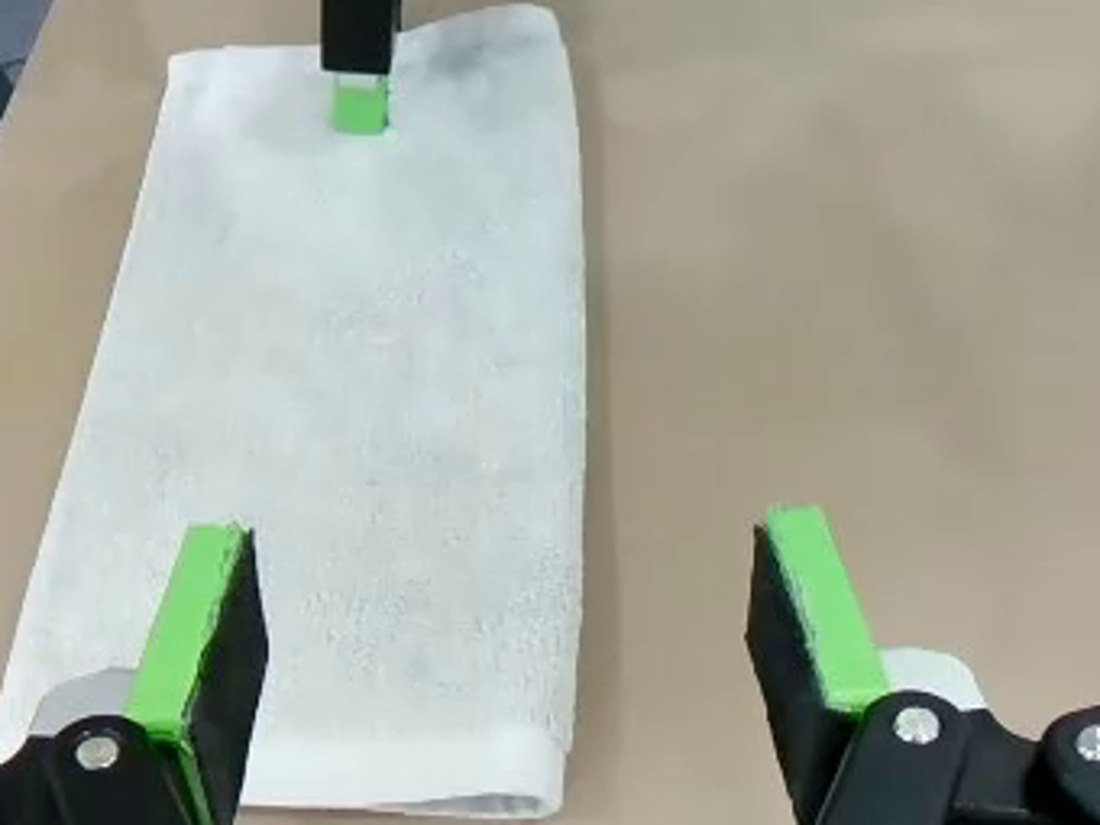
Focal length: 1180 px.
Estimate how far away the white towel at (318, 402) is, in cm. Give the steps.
True size ≈ 18.2 cm
Edges: (90, 390), (584, 416)
Apparent size = √((584 − 90)² + (416 − 390)²) = 495 px
Distance from the camera = focal length × true size / apparent size = 1180 × 18.2 / 495 = 43.4 cm
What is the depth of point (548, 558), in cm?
36.6
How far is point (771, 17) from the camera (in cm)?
54.9
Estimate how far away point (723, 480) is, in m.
0.383
